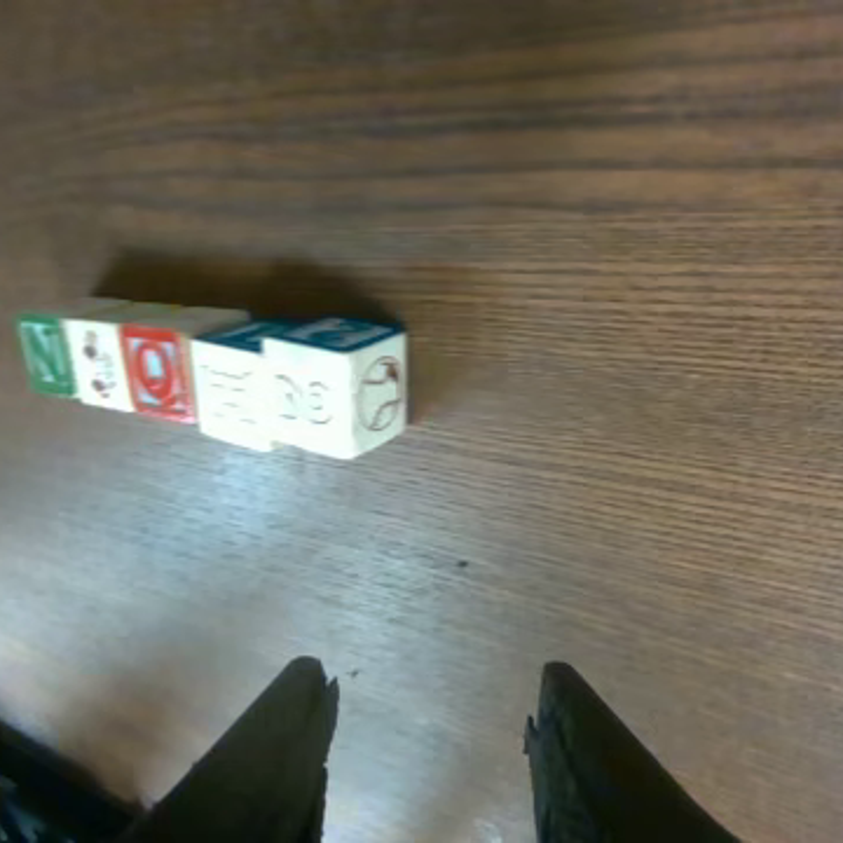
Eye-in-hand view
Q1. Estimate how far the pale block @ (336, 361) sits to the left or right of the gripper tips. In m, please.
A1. left by 0.024 metres

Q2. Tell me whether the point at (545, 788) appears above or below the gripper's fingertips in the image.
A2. below

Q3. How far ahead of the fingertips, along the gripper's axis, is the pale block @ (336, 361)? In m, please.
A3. roughly 0.114 metres

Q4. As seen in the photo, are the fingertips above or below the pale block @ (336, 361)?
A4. below

